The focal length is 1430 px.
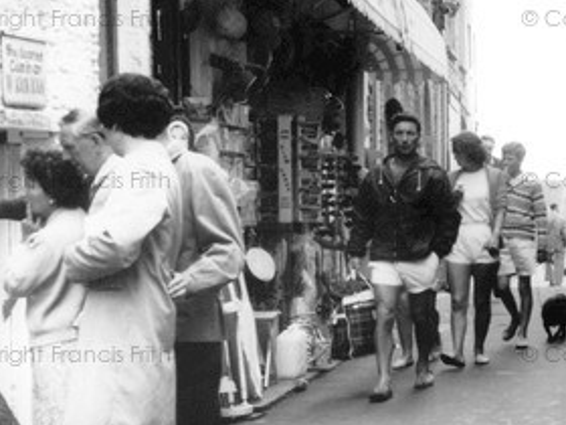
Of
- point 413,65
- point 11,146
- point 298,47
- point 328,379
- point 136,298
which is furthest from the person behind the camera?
point 413,65

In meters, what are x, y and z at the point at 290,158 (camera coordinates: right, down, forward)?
(0.07, -0.49, 13.21)

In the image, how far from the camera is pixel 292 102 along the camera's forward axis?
1421cm

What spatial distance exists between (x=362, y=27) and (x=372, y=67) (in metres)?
1.47

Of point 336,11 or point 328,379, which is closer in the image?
point 328,379

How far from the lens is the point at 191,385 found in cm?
546

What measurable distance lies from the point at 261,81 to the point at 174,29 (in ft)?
12.9

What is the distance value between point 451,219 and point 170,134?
2.79m

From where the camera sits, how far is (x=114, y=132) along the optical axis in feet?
17.4

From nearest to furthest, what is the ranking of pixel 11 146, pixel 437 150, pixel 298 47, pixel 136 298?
pixel 136 298, pixel 11 146, pixel 298 47, pixel 437 150

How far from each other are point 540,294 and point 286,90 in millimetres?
5549

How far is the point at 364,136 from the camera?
17.6 m

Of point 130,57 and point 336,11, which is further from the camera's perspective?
point 336,11

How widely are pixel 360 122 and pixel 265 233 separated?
481 cm

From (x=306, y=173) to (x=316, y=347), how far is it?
249 cm

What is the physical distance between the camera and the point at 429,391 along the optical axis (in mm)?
10124

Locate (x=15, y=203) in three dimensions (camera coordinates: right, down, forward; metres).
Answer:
(-1.16, -0.04, 6.32)

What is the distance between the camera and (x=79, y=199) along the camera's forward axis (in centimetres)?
604

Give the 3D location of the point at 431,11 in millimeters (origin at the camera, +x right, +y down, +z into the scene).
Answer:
(2865, -3886, 27463)

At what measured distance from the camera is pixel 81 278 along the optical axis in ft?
16.4

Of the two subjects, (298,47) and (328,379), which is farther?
(298,47)

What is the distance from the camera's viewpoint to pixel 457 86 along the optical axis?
34018 mm

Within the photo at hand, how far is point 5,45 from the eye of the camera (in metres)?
7.47
